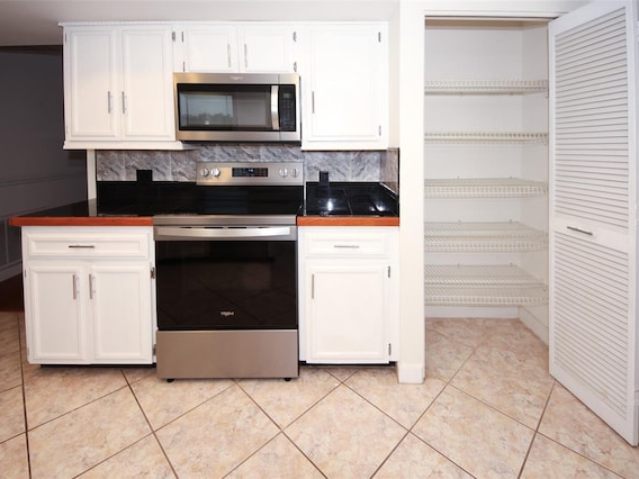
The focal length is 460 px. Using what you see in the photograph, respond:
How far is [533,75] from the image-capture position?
3.09 meters

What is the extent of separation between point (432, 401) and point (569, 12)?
202 cm

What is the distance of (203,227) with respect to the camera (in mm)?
2407

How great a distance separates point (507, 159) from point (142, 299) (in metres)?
2.64

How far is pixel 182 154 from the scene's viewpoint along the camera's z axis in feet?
10.4

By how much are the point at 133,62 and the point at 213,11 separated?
587 millimetres

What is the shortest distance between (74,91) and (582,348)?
3154 mm

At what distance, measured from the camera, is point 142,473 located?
70.6 inches

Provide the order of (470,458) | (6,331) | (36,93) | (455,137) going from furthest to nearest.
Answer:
(36,93) > (6,331) > (455,137) > (470,458)

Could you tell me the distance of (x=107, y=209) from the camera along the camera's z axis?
9.04ft

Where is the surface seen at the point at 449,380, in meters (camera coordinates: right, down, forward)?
(0.72, 0.78, 2.53)

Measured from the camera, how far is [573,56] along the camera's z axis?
219 cm

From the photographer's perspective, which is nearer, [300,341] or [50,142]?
[300,341]

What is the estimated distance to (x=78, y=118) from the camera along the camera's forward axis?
2.83 m

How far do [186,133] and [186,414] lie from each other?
1.56m

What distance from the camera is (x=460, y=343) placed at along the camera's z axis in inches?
120

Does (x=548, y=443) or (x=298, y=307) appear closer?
(x=548, y=443)

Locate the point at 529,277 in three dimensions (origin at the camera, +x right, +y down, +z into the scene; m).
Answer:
(1.45, 0.26, 3.16)

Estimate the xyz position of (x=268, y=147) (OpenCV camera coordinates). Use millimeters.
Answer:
(-346, -622, 3141)

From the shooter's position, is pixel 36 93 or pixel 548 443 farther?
pixel 36 93

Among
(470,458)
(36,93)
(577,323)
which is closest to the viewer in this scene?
(470,458)

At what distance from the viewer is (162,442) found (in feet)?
6.53

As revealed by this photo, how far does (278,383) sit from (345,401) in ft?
1.33
